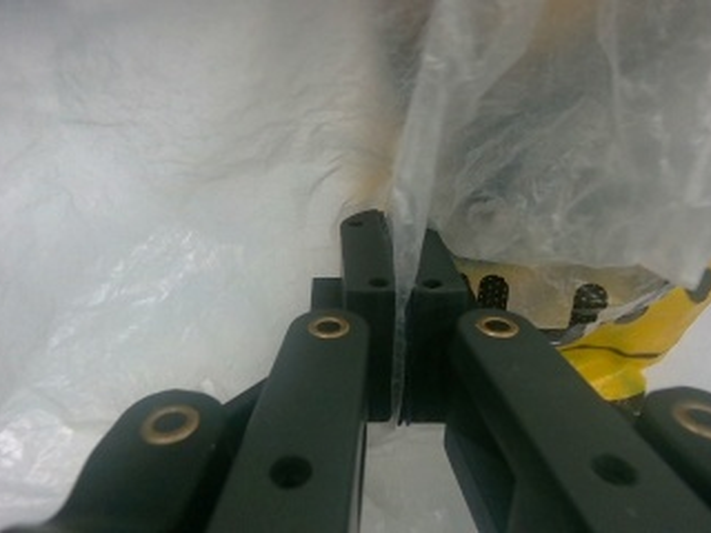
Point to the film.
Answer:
[601, 134]

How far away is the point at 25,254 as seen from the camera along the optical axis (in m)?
0.202

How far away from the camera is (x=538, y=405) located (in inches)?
2.37

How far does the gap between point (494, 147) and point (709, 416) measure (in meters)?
0.089

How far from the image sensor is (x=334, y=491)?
4.9 cm

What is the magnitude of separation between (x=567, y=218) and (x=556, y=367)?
0.266 feet

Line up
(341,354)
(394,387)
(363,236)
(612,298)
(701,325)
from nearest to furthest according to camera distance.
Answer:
(341,354) < (394,387) < (363,236) < (612,298) < (701,325)

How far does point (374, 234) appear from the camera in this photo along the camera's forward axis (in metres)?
0.117

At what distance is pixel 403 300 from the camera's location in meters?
0.091

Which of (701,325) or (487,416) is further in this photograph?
(701,325)

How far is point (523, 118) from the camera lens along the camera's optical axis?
0.129 meters

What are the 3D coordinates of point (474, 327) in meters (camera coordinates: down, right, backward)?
(0.010, 0.019, -0.079)

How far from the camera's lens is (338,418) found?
5.9 cm

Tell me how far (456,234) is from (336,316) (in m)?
0.071

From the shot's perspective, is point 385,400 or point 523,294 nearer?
point 385,400

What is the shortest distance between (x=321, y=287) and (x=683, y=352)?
0.577 ft

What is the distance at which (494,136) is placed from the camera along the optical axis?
13.2cm

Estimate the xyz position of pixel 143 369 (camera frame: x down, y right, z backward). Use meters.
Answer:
(0.039, -0.080, -0.180)
